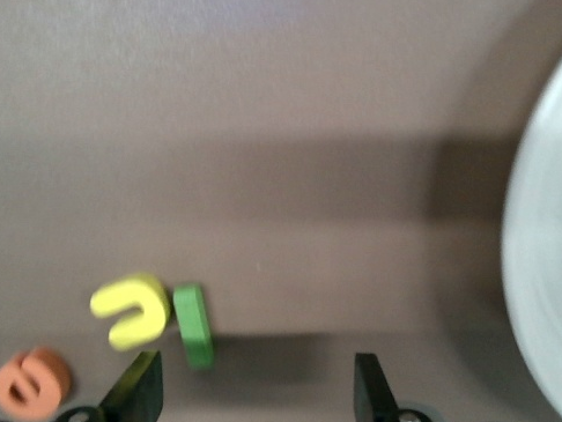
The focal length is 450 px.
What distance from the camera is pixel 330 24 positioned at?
142mm

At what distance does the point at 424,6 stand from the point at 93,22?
106 millimetres

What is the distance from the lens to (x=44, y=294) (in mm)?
169

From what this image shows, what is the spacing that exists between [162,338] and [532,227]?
5.44 inches

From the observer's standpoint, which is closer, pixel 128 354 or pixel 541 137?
pixel 541 137

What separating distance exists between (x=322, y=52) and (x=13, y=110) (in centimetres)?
10.5

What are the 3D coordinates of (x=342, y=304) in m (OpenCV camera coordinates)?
(0.023, 0.035, 0.167)

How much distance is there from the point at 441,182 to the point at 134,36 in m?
0.113

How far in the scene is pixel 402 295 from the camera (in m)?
0.165

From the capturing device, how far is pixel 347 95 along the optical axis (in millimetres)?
148

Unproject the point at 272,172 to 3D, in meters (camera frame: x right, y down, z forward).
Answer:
(-0.003, -0.013, 0.155)

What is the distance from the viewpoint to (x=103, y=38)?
0.475ft

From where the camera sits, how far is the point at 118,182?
157mm

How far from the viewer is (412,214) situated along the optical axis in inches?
6.20

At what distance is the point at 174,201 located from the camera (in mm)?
159

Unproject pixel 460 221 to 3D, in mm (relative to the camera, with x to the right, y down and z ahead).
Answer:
(64, 4, 157)

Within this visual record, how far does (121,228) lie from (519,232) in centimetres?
13.6

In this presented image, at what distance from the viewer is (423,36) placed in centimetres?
14.3

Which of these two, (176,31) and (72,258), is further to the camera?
(72,258)

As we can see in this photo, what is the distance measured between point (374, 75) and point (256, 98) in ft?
0.130

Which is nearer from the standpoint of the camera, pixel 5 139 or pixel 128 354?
pixel 5 139
